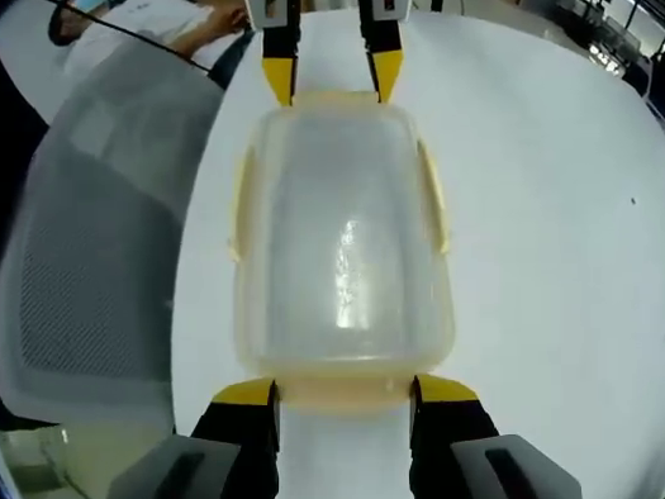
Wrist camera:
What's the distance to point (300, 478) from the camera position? Estimated at 15.7cm.
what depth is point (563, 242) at That's 19.4cm.
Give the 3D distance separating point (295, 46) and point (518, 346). Approximately 28.2cm.
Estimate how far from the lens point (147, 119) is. Around 23.1cm.
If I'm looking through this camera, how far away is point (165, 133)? 25.6cm, roughly.
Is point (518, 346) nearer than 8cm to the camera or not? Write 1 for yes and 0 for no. 0
